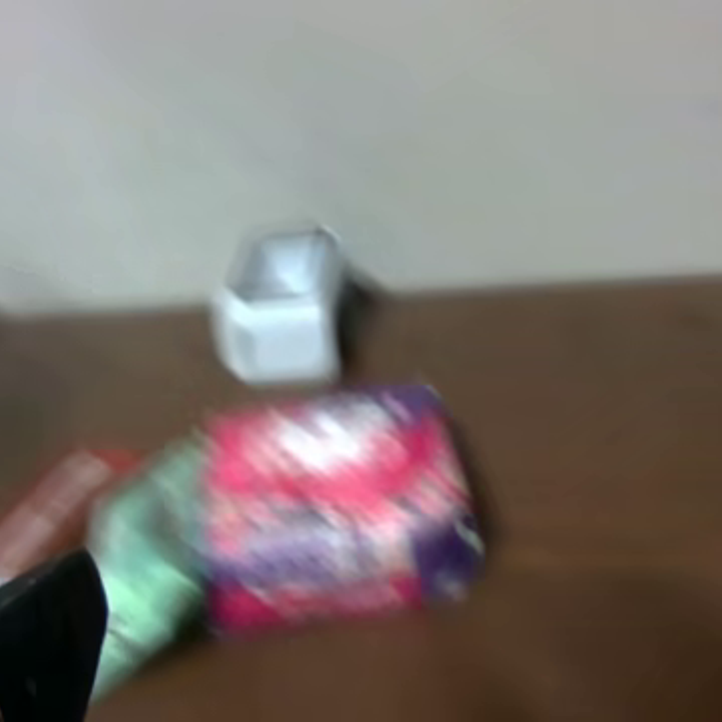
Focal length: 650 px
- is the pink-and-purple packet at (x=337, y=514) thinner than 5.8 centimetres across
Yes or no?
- No.
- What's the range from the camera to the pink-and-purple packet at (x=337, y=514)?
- About 29.4 centimetres.
